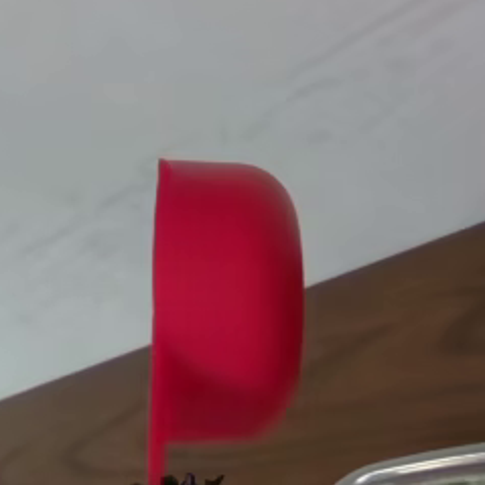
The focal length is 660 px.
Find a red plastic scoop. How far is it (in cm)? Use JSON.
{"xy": [226, 254], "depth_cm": 9.6}
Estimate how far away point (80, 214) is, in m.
0.517
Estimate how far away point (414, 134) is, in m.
0.408
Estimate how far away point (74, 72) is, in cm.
43.1
